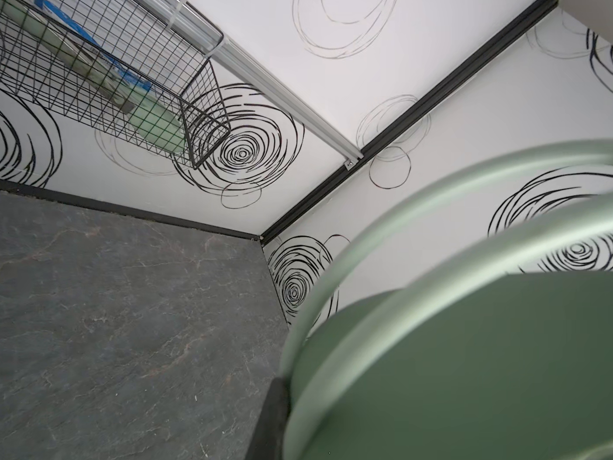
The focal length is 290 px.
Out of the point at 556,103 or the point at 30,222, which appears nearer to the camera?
the point at 30,222

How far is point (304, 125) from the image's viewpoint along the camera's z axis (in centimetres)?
70.5

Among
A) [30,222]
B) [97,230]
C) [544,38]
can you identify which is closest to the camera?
[30,222]

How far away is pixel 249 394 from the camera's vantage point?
0.656 metres

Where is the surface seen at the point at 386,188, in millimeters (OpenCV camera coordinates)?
(223, -108, 832)

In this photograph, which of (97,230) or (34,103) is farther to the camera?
(97,230)

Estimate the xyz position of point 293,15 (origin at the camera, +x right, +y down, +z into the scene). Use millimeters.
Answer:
(-23, -339, 484)

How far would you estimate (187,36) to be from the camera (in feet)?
1.371

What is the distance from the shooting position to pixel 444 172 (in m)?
0.753

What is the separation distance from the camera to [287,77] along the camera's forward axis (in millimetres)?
577

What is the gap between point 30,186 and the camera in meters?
0.539

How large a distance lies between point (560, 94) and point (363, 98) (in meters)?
0.410

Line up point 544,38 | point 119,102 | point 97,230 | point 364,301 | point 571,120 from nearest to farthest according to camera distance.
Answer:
point 364,301 < point 119,102 < point 97,230 < point 571,120 < point 544,38

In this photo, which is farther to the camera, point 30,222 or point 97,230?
point 97,230

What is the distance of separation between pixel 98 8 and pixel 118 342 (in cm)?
48.0

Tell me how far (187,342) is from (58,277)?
0.258 m

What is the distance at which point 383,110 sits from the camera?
0.765 meters

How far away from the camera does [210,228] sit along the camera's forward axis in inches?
33.91

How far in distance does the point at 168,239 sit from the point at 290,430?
0.717 m

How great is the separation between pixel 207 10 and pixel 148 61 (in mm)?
117

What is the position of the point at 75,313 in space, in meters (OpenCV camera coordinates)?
(-0.387, 0.131, 0.475)

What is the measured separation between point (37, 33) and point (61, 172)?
1.357 feet

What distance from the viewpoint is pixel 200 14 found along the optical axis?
403 mm
